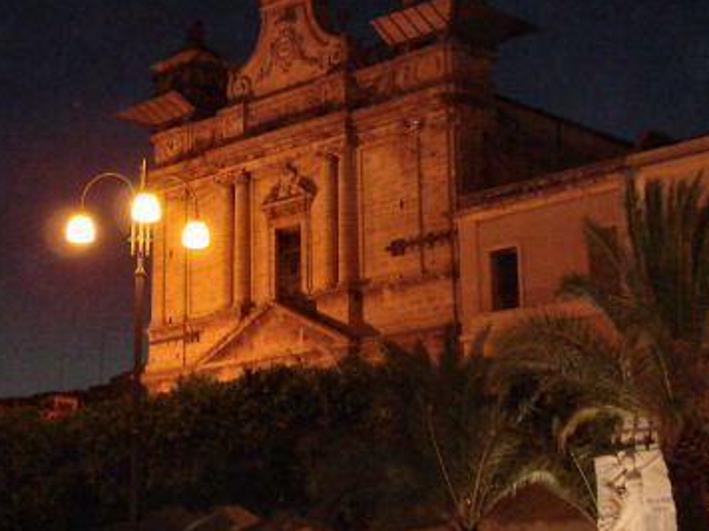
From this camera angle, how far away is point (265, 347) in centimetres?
3978

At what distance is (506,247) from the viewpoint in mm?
35074

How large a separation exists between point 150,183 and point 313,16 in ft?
26.9

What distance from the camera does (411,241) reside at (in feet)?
123

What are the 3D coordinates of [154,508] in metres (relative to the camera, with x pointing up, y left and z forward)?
(-5.59, 4.62, 32.69)

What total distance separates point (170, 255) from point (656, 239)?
27.8m

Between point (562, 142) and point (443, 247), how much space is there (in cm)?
714

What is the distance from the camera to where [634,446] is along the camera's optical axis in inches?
727

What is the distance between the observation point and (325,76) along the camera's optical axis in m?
40.6

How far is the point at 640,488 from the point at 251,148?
25711 millimetres

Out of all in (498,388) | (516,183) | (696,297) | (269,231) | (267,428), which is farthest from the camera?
(269,231)

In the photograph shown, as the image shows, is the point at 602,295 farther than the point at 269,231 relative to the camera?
No

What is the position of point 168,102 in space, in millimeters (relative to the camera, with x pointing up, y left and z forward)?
(5290, 6039, 45209)

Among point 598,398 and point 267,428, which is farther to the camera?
point 267,428

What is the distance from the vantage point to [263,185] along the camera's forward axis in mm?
41939

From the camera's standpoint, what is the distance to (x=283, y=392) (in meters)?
29.5

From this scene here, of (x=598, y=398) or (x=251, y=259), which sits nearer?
(x=598, y=398)

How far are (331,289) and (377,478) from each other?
15.3 metres

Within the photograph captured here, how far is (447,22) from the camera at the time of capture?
37.7 m

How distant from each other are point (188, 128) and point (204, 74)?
227 centimetres

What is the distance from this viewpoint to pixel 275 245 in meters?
41.4

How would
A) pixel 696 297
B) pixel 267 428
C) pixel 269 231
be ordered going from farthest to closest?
pixel 269 231
pixel 267 428
pixel 696 297

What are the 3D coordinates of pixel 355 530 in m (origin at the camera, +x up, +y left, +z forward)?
(-4.91, -0.02, 26.43)
